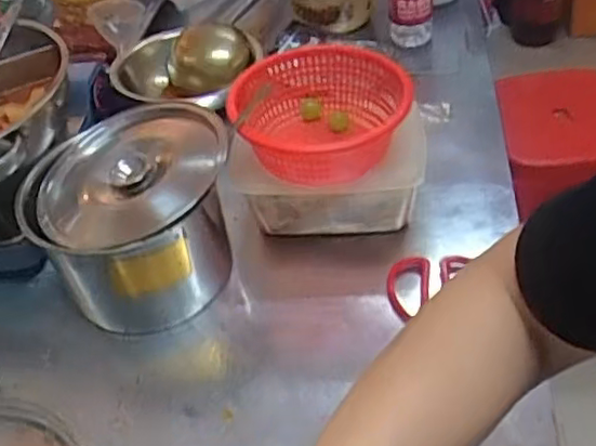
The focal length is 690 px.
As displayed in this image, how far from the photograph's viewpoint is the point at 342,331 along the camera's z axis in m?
0.658

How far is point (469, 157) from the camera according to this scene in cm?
81.6

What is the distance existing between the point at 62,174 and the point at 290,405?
312mm

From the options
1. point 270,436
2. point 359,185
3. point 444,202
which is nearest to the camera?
point 270,436

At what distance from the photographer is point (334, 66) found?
762 mm

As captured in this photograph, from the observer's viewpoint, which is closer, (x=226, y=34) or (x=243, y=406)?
(x=243, y=406)

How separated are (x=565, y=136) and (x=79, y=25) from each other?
92.0 centimetres

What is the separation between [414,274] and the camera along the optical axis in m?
0.706

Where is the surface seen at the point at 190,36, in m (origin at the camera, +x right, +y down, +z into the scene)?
(-0.158, -0.275, 1.006)

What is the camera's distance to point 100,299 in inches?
27.45

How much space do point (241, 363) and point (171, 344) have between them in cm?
8.7

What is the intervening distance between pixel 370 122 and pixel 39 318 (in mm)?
467

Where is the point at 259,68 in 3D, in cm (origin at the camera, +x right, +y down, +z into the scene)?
(-4.2, -16.7, 74.0)

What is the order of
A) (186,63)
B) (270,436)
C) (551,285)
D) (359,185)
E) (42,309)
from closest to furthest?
(551,285) < (270,436) < (359,185) < (42,309) < (186,63)

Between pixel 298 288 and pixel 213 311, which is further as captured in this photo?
pixel 298 288

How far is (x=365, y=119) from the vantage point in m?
0.760

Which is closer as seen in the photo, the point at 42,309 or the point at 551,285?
the point at 551,285

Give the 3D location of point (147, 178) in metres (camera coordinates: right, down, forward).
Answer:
(-0.146, -0.044, 0.667)

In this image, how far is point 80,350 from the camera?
0.859 meters

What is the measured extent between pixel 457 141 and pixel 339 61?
18.6 centimetres

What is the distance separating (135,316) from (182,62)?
1.479ft

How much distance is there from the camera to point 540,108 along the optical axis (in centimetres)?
133.4

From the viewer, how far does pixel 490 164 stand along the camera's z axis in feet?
2.651
